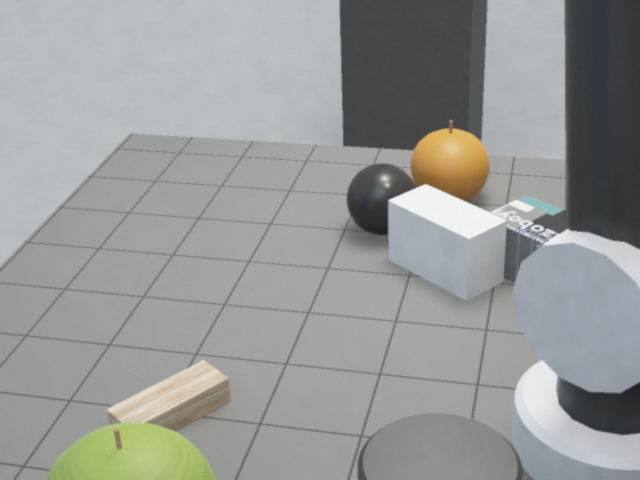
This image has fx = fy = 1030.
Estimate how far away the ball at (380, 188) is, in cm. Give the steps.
Real span ~ 5.0 cm
Edge pixels: (359, 226), (394, 165)
Apparent span = sqrt((394 - 359)**2 + (226 - 165)**2) = 70 px
Distance = focal length * real span / apparent span = 1030 * 5.0 / 70 = 73.6 cm
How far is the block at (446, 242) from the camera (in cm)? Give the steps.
Real span ~ 8.5 cm
Edge pixels: (389, 217), (503, 268)
Apparent span = sqrt((503 - 389)**2 + (268 - 217)**2) = 125 px
Distance = focal length * real span / apparent span = 1030 * 8.5 / 125 = 70.0 cm
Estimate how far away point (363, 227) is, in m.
0.752
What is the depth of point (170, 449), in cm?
45.5
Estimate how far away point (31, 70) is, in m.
3.224
